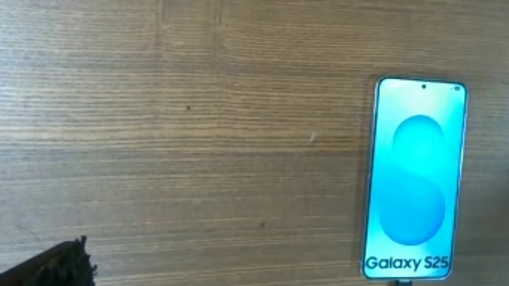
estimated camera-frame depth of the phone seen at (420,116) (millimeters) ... 347
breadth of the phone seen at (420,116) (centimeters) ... 6.8
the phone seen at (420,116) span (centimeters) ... 14.5
